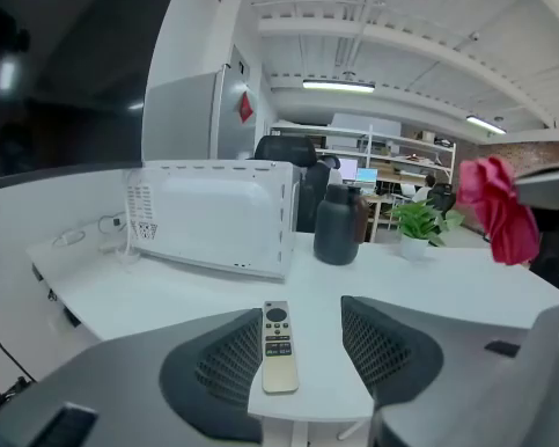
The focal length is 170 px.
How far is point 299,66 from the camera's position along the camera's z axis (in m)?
2.47

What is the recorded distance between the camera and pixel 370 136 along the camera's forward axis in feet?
9.59

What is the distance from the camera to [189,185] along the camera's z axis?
0.34 metres

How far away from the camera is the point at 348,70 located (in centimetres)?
230.3

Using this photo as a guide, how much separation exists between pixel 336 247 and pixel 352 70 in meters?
3.52

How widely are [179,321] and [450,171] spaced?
513.4cm

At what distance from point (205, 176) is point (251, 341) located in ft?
1.05

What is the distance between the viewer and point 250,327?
0.10 meters

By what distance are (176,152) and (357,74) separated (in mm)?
3442

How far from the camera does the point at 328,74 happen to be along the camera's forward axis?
2.59 metres

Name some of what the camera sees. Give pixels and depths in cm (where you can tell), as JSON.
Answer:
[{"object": "cloth", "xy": [501, 209]}, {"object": "slim remote control", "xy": [278, 345], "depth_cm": 22.3}, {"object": "white box-shaped appliance", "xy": [212, 215], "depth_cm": 35.0}, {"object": "small green plant", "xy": [420, 225], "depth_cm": 46.8}, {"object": "dark grey jug", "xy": [336, 222], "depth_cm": 43.3}]

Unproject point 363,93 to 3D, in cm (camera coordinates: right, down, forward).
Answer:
(175.3, -281.6, 289.9)

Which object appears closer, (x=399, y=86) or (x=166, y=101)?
(x=166, y=101)

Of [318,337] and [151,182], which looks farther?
[151,182]

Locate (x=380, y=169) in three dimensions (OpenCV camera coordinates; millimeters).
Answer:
(2046, -1104, 3100)

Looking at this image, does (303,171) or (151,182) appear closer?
(151,182)

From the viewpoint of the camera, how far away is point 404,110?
2802mm

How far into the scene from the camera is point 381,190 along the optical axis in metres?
3.35
